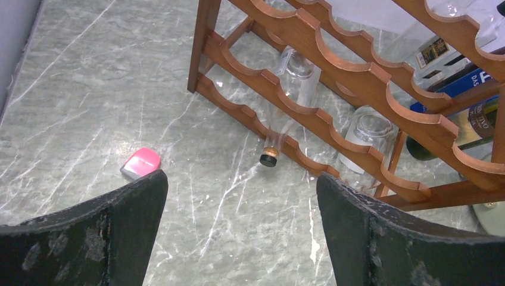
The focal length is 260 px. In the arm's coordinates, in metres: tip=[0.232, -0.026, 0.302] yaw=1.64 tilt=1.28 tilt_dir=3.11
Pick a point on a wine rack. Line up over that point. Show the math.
Wine rack: at (284, 28)
Where the gripper would land: (191, 219)
Gap right in the picture ≈ 0.060 m
Gap up in the picture ≈ 0.181 m
Picture right, in the arm's axes = (cos(yaw), sin(yaw)) = (cos(1.64), sin(1.64)) = (-0.069, 0.998)
Picture up, in the arm's axes = (-sin(yaw), cos(yaw)) = (-0.998, -0.069)
Move = gap right · picture right + gap up · picture up = 0.060 · (-0.069, 0.998) + 0.181 · (-0.998, -0.069) = (-0.185, 0.047) m
Goal = tip + move = (0.232, -0.026) + (-0.185, 0.047) = (0.047, 0.021) m
Distance to move = √((-0.185)² + 0.047²) = 0.191 m
Lined up before moving (within 0.02 m)? 0.191 ≥ 0.02, so no
